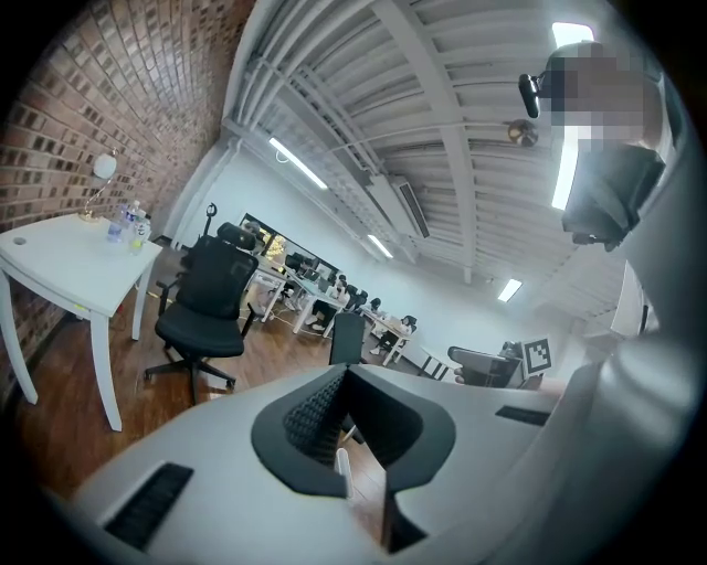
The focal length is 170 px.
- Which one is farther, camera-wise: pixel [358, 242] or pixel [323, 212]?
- Pixel [358, 242].
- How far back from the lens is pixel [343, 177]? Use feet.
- 10.5 feet.
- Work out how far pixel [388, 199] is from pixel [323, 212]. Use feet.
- 7.8 feet.
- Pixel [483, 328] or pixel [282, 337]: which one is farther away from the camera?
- Pixel [483, 328].
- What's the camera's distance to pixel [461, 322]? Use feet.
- 12.2 feet.
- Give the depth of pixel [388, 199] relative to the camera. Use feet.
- 8.3 feet.
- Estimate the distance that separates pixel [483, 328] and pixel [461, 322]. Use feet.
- 1.9 feet.
